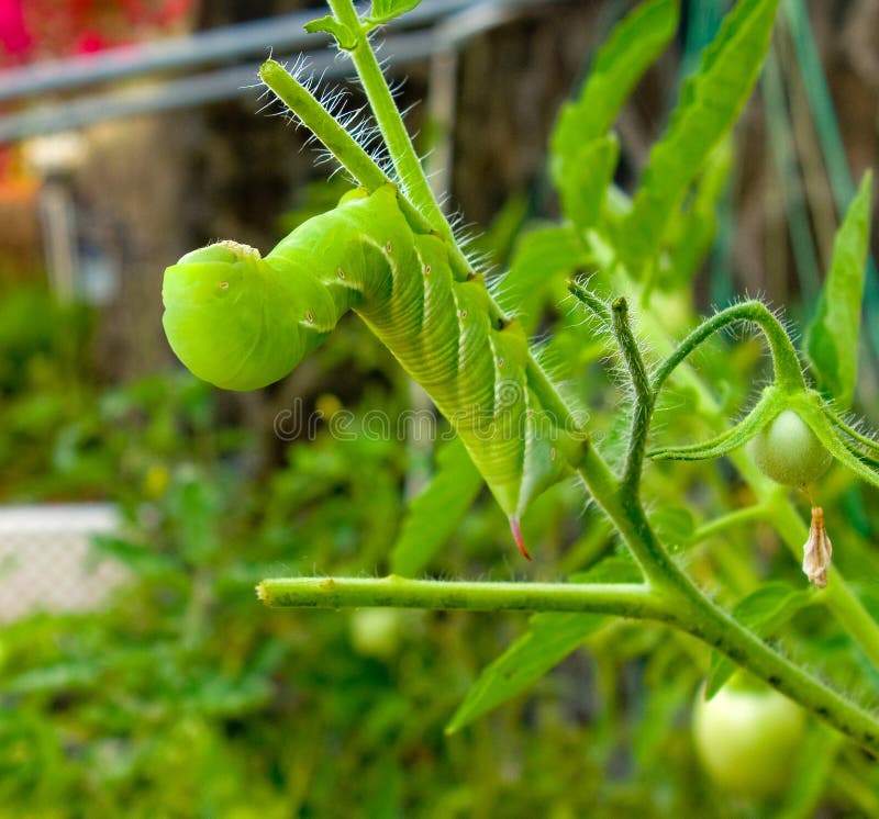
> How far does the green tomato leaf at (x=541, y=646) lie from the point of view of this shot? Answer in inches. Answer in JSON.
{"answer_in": 7.3}
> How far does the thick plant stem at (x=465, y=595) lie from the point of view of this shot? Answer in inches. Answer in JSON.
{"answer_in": 6.1}
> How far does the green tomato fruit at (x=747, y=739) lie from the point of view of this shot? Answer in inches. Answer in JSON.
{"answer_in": 11.6}
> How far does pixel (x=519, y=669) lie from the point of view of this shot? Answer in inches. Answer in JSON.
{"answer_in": 7.4}
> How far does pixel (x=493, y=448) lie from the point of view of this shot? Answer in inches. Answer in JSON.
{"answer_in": 6.9}
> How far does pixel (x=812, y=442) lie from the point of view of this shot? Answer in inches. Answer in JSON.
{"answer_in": 6.2}
